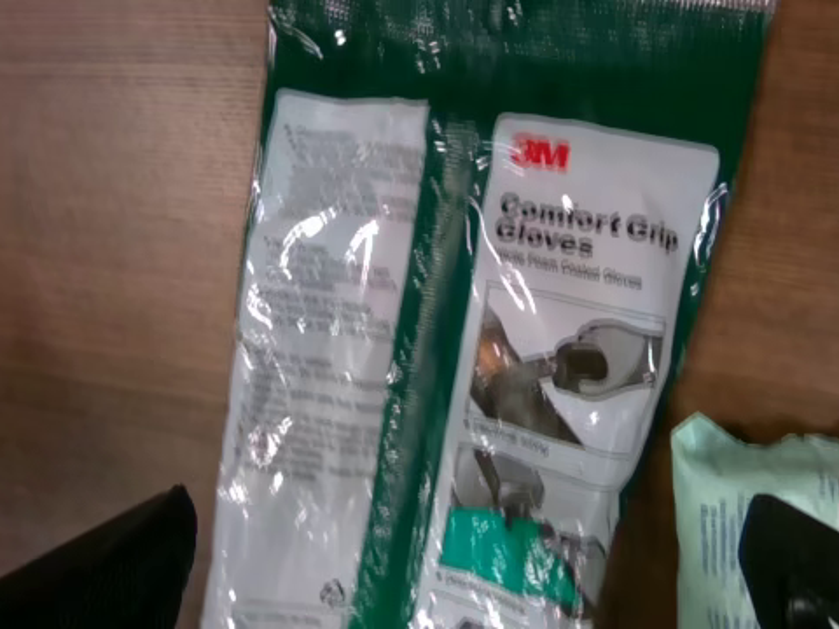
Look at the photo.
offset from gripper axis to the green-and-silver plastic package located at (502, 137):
0.9 cm right / 5.0 cm up
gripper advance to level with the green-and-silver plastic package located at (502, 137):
9.8 cm
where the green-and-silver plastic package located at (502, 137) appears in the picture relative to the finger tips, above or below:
above
